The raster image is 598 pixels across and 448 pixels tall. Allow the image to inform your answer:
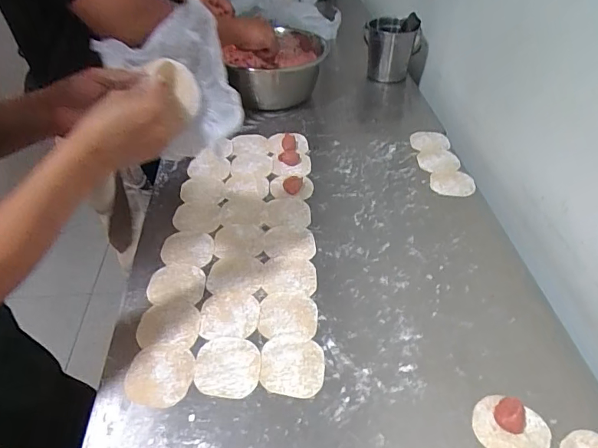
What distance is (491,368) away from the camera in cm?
56.7

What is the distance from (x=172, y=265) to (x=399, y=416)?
38.8cm

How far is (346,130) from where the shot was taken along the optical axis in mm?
988

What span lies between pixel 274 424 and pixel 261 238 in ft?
0.995

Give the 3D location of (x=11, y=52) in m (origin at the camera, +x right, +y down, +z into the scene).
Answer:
(-0.637, -0.380, 1.009)

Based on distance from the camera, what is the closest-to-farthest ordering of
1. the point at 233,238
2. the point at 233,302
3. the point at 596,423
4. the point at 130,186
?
the point at 596,423 → the point at 233,302 → the point at 233,238 → the point at 130,186

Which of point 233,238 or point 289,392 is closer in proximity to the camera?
point 289,392

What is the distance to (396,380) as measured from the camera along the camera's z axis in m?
0.551

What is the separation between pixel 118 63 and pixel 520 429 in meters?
0.625

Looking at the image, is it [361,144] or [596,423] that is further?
[361,144]

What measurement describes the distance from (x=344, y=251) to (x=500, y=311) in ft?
0.780

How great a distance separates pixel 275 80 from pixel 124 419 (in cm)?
71.7

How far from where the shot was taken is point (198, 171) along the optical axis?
2.853 feet

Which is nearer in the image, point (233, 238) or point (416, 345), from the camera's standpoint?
point (416, 345)

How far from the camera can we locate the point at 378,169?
874mm

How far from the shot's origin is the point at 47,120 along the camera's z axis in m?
0.561

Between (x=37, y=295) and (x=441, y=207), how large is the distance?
4.729 feet

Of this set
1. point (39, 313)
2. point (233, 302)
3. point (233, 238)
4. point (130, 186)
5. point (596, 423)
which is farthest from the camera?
point (39, 313)

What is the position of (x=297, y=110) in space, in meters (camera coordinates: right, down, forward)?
(-0.003, -0.265, 1.066)

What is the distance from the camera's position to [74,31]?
87.8cm

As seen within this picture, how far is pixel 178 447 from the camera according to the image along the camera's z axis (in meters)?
0.492

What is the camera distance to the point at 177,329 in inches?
23.69

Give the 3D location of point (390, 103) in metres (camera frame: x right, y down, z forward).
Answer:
(0.223, -0.294, 1.108)
